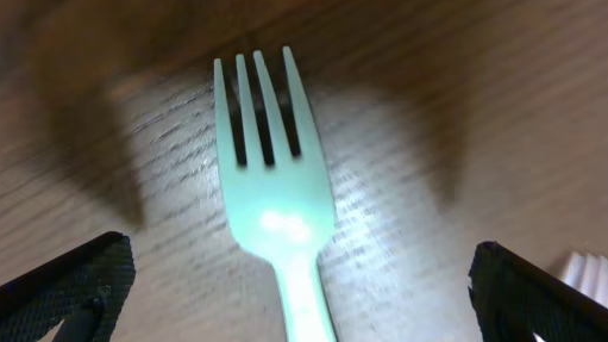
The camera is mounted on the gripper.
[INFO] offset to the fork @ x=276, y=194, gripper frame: left: 0.2 inches; up: 0.8 inches; forward: 0.0 inches
